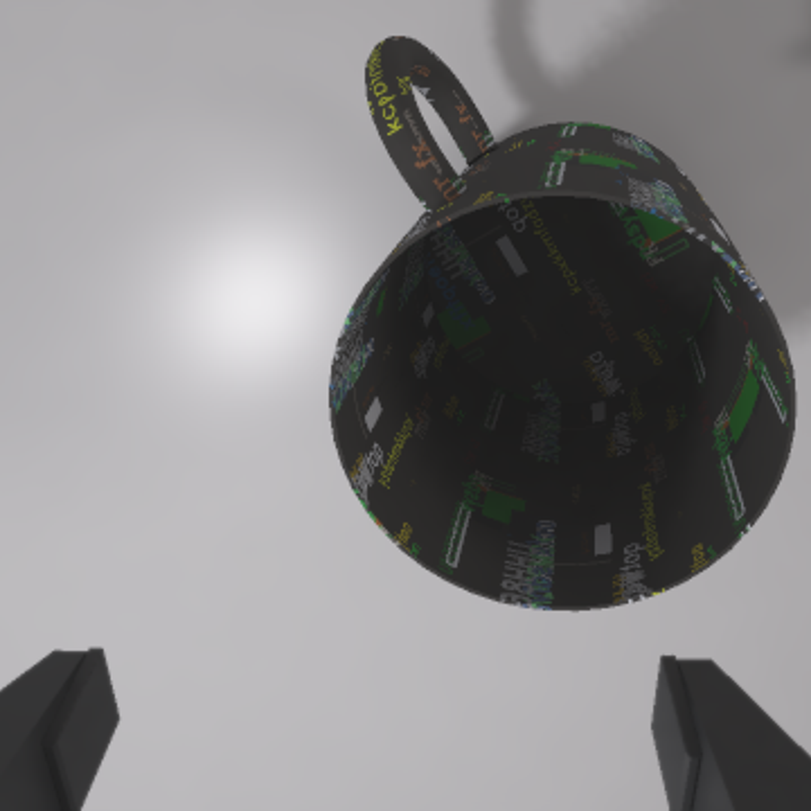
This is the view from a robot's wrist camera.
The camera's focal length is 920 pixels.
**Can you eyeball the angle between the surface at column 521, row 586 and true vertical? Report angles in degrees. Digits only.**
0

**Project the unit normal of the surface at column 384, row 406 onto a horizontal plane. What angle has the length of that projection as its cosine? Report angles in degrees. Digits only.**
1

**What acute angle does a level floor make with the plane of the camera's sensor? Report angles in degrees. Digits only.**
27

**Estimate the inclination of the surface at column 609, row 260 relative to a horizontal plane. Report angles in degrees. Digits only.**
0

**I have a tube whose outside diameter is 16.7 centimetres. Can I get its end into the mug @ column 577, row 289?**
No.

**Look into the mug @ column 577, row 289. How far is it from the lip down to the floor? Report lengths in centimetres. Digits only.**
10.9

